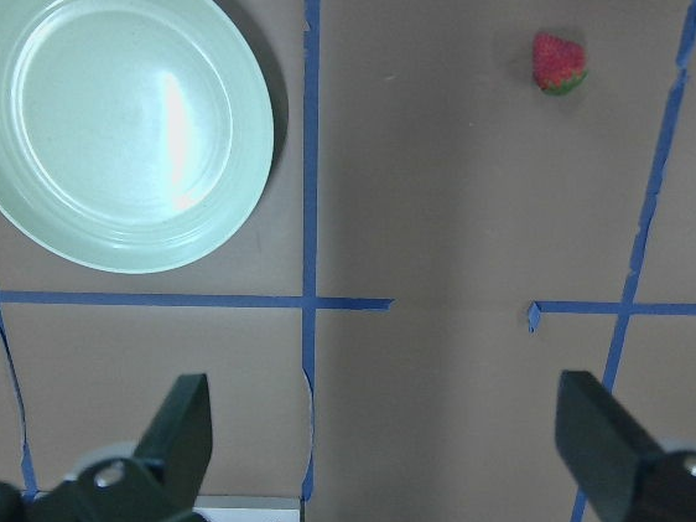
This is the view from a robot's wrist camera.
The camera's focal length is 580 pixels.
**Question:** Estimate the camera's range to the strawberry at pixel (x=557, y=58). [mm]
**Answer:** Depth: 349 mm.

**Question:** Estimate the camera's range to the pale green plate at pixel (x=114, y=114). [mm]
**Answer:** Depth: 379 mm.

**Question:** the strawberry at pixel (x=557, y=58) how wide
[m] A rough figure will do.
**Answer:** Approximately 0.03 m.

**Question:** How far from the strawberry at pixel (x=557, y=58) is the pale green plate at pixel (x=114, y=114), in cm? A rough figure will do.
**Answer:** My estimate is 28 cm.

